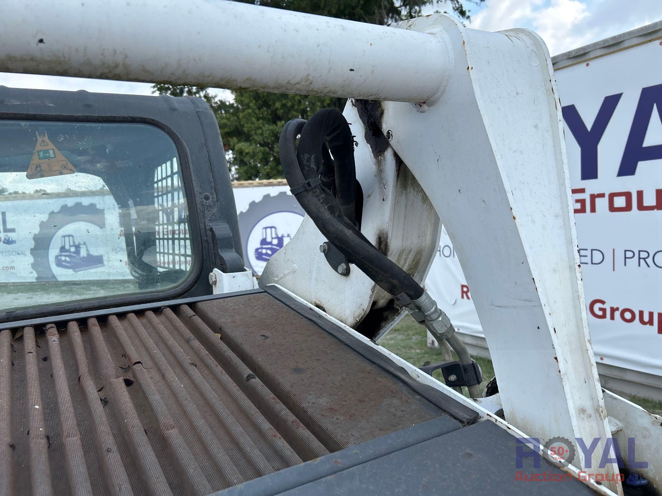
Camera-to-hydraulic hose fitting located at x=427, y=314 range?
About 1019 millimeters
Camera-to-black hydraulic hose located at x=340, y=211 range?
About 1020 millimeters
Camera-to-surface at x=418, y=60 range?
About 815 millimeters
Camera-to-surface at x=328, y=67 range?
About 777 millimeters
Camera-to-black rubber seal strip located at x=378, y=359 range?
About 963 millimeters
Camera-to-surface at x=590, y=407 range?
About 791 millimeters
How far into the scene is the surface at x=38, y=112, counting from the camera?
About 1230 millimeters
